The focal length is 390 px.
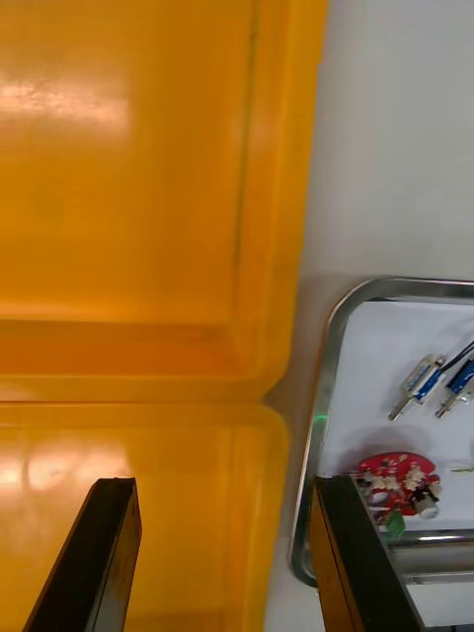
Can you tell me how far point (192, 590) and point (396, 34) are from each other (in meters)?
0.437

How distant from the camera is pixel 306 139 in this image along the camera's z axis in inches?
6.83

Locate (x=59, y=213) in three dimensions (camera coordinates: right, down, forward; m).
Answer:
(-0.100, -0.055, 0.230)

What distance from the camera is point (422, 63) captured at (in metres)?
0.232

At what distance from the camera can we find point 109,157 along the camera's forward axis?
0.224 meters

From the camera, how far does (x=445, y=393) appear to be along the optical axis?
30.3 cm

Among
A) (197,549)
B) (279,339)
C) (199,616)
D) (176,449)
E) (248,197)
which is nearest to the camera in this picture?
(279,339)

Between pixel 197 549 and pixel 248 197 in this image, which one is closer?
pixel 248 197

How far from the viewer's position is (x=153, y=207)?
0.773 ft

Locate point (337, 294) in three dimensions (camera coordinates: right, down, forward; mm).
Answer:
(76, -8, 269)

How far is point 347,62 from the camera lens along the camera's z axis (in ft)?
0.746

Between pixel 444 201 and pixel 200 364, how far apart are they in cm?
19.7

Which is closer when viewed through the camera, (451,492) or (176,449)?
(176,449)

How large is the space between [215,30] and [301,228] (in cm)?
12.7

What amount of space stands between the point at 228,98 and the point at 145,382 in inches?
6.56

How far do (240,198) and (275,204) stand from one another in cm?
6.6

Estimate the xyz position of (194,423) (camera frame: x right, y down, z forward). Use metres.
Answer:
(-0.018, 0.062, 0.207)

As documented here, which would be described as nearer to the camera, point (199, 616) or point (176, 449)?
point (176, 449)

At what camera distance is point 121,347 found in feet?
0.749

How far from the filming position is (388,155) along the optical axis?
246 millimetres

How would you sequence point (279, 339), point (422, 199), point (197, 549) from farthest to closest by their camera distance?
1. point (197, 549)
2. point (422, 199)
3. point (279, 339)

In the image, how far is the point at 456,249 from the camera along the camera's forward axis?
0.888ft

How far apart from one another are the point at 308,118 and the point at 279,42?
35mm
